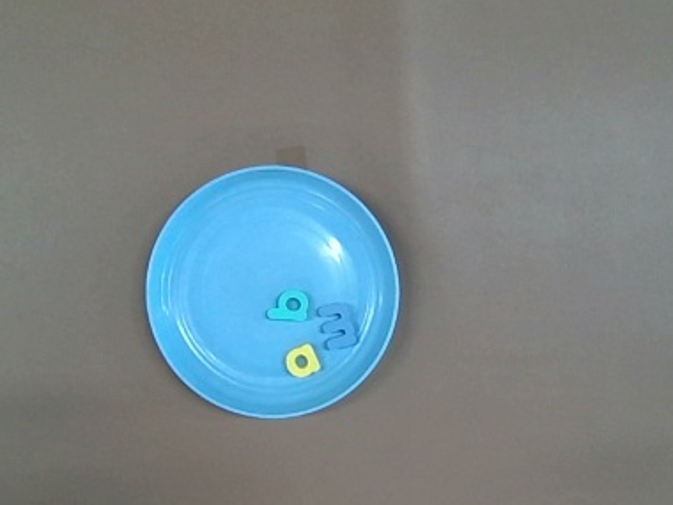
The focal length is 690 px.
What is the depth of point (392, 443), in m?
0.576
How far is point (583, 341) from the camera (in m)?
0.575
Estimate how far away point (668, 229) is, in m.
0.570
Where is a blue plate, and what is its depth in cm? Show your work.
Pixel: (264, 233)
Opposite edges: (147, 292), (399, 292)
Size in pixels = 399 − 147 = 252 px
Physical size ≈ 19.8 cm
Distance = focal length × physical size / size in pixels = 690 × 19.8 / 252 = 54.2 cm
